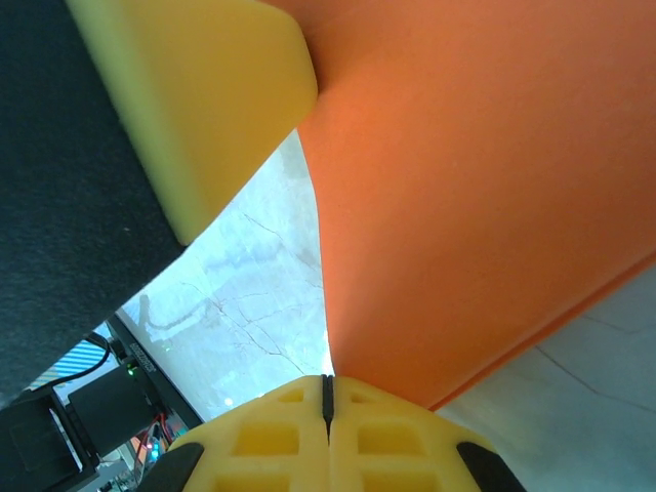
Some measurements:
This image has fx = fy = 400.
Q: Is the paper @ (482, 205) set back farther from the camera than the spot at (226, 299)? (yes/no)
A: no
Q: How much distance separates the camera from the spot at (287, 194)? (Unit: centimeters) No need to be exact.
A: 10 cm
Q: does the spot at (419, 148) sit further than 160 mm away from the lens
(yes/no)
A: no
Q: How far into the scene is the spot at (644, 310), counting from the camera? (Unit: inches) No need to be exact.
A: 2 in
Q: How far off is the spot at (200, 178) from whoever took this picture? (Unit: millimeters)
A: 51 mm
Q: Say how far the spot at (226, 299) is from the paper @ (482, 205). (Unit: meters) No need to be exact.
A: 0.12 m
